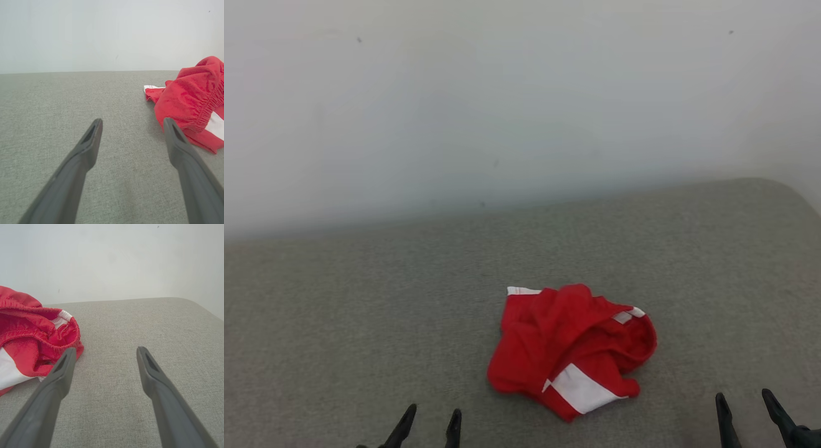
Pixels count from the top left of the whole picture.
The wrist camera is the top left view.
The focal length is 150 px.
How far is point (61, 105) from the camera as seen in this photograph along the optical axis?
0.928 ft

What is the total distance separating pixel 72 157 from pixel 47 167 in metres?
0.13

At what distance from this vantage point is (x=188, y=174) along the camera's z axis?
0.06 meters

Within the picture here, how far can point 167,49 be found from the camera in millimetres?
650

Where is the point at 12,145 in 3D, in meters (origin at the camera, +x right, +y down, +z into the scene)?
(-0.130, 0.044, 0.210)

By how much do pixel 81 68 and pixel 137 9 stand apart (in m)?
0.30

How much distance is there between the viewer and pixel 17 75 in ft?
1.29

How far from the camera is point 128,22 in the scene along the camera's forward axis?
56.4cm

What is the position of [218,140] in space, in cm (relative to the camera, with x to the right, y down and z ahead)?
(15.6, 4.2, 20.0)

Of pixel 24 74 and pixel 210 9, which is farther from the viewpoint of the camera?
pixel 210 9

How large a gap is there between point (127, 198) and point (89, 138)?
11.5cm

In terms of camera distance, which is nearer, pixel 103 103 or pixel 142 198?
pixel 142 198

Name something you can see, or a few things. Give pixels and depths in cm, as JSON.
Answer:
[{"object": "garment", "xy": [204, 102], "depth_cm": 19.1}]

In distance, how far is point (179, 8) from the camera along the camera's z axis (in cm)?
56.9

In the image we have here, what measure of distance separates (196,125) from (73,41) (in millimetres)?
519

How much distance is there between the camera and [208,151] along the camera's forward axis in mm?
216

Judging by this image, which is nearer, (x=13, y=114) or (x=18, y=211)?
(x=18, y=211)

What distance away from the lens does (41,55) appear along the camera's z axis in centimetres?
56.2
